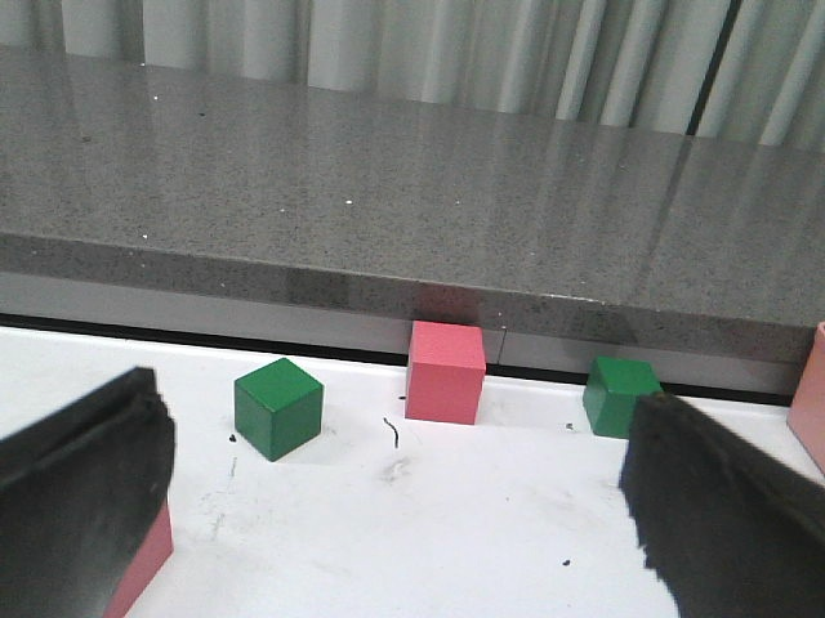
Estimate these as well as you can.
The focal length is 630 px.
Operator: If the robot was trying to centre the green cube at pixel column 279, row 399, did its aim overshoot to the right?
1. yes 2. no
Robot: 1.
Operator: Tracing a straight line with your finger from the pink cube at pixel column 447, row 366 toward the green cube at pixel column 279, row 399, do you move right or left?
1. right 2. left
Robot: 2.
